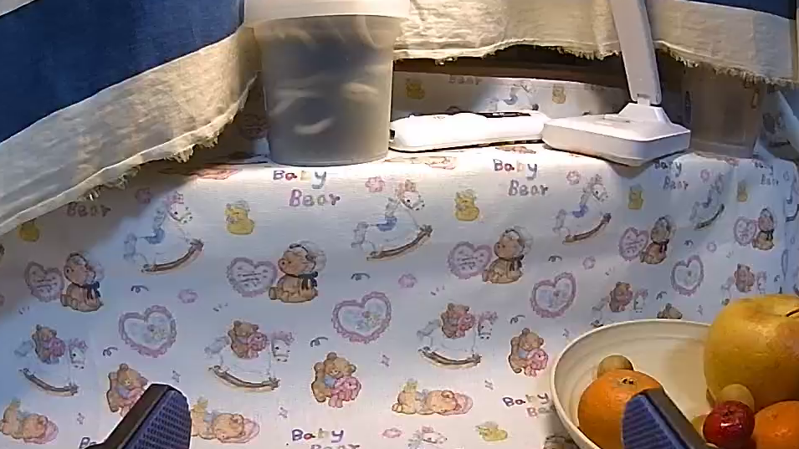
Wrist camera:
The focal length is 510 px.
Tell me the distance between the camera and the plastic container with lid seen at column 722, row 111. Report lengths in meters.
0.382 meters
